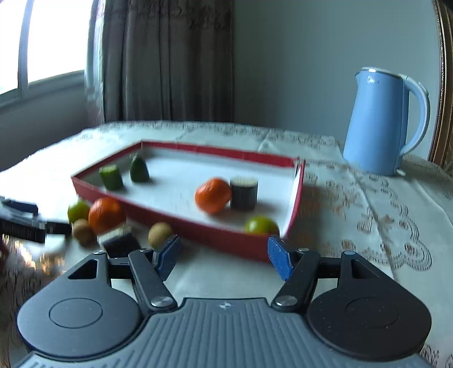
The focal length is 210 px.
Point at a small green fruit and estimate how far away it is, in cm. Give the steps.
Position in the image: (261, 225)
Opposite edges: (245, 224), (277, 226)
Size in the image = sqrt((277 - 245)^2 + (226 - 224)^2) = 32 px
Real size: about 3.0 cm
Distance = focal length * real size / size in the image = 210 * 3.0 / 32 = 19.7 cm
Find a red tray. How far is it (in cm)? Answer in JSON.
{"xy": [215, 230], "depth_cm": 18.3}
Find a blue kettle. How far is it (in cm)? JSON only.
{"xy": [385, 121], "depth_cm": 32.8}
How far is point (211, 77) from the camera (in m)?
1.175
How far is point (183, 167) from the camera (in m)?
0.362
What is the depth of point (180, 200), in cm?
27.6
